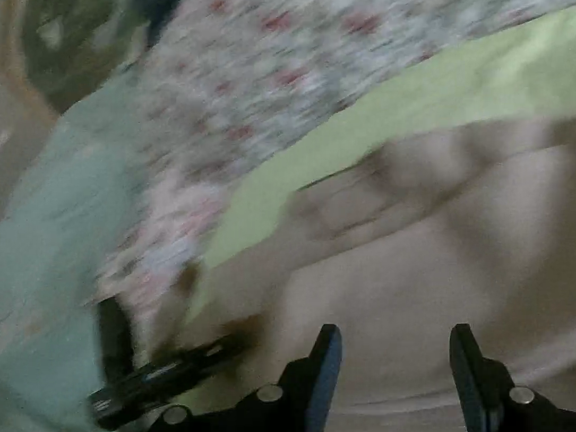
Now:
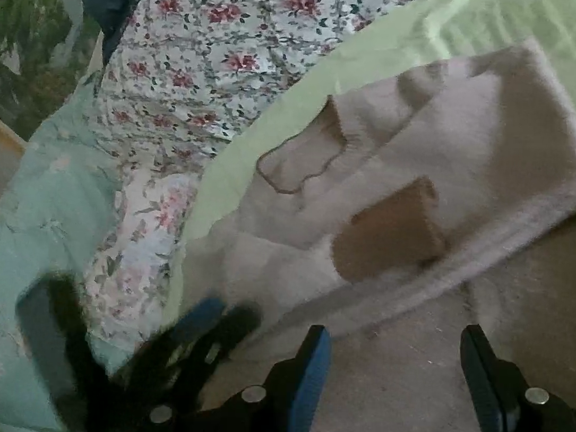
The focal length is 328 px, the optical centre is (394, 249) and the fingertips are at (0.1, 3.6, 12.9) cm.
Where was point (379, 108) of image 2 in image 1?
[435, 161]
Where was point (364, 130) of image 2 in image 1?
[419, 184]
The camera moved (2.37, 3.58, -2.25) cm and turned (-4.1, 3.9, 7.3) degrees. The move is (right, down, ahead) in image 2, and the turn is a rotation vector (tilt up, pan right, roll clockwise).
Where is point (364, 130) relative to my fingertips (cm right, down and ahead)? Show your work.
In image 1: (419, 184)
Lens distortion: too large to triangulate
Estimated depth ≈ 29.3 cm
Right of the camera ≈ -2.8 cm
Down from the camera ≈ -11.1 cm
Offset = (right, down, depth) − fingertips = (-2.8, -11.1, 29.3) − (0.1, 3.6, 12.9) = (-2.9, -14.7, 16.4) cm
Would the fingertips close on that exact spot? no
